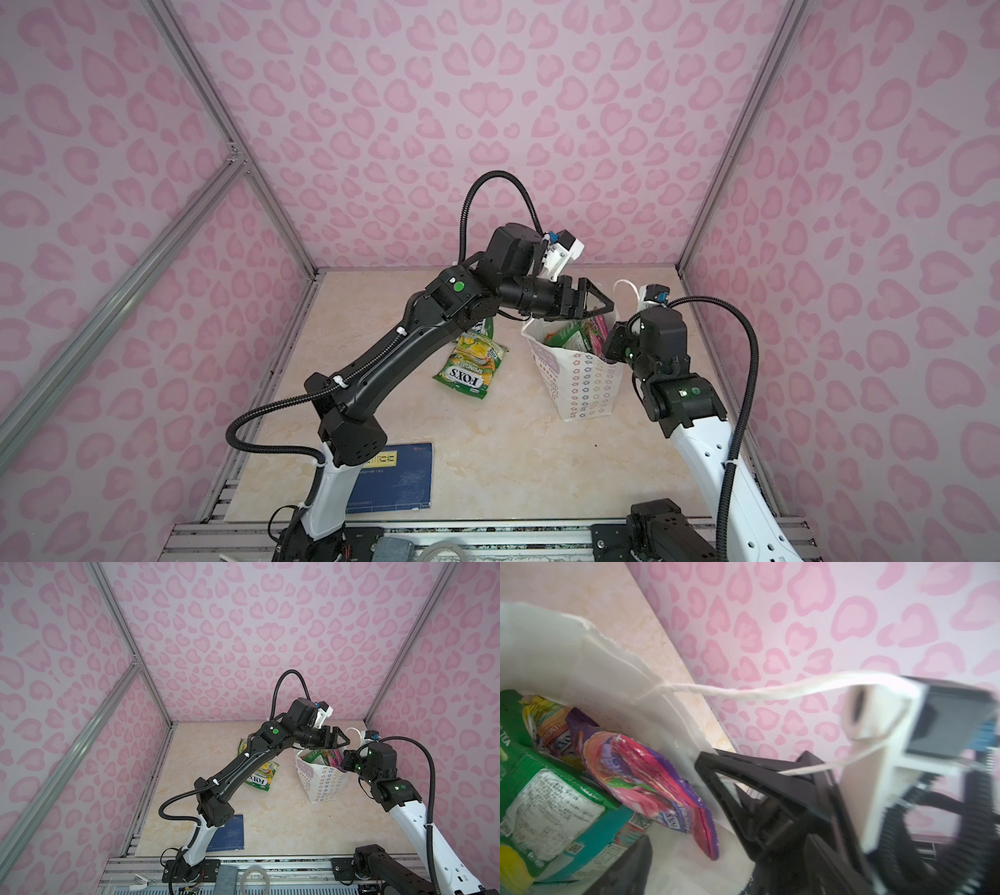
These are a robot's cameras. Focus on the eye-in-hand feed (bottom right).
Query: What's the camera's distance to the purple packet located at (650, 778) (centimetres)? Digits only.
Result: 13.6
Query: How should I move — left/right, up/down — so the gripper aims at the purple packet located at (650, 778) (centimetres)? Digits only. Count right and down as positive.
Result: -5.3, -0.1
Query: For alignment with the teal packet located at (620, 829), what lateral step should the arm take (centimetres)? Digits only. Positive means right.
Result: -12.2
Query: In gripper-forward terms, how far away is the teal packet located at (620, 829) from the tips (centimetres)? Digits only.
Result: 9.5
